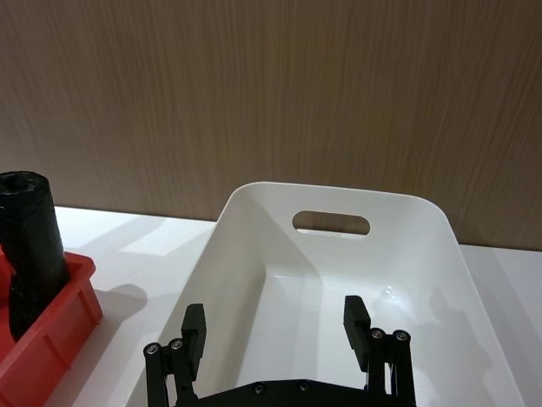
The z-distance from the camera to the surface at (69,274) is 12.1 inches.
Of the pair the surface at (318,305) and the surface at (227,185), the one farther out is the surface at (227,185).
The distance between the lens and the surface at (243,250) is 14.1 inches.
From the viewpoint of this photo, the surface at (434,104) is 14.0 inches away.
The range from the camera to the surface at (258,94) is 14.8 inches.
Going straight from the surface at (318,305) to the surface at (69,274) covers 9.7 inches.
